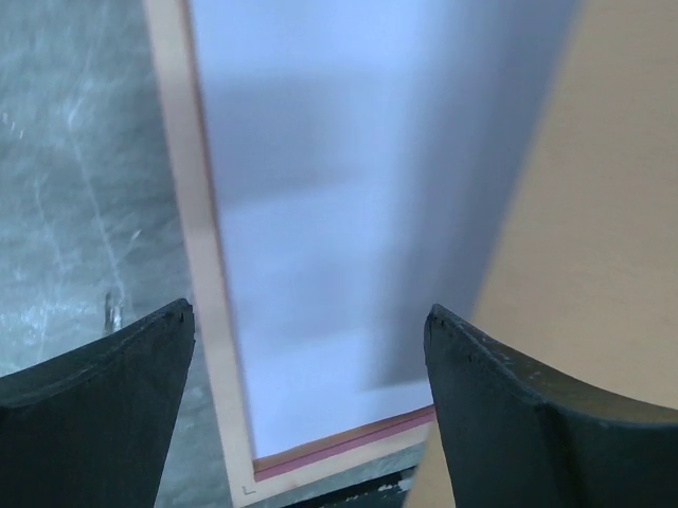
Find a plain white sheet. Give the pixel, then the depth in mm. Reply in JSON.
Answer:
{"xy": [336, 211], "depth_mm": 269}

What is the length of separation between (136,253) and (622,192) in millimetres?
217

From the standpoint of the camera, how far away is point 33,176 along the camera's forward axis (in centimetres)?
20.6

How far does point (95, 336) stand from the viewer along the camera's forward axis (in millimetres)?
235

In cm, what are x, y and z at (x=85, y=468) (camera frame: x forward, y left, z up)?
(8.0, 4.6, -3.9)

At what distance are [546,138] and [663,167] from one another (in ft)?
0.127

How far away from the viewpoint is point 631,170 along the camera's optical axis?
159 mm

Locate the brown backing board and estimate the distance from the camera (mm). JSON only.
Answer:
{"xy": [643, 211], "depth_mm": 159}

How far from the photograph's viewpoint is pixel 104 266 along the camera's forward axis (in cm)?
22.8

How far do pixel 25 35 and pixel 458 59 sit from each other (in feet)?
0.734

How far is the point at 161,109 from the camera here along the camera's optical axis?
220 mm

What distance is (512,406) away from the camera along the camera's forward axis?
0.079m

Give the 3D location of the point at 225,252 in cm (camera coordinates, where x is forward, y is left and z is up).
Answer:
(25.0, 6.3, 0.1)

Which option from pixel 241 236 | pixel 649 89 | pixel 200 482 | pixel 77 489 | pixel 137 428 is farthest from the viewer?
pixel 200 482

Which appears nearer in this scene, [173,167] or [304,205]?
[173,167]

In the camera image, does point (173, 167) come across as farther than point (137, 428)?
Yes

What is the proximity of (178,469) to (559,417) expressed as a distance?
0.269 meters

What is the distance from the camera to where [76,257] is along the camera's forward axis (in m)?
0.222

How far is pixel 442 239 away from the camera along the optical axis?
1.001 ft
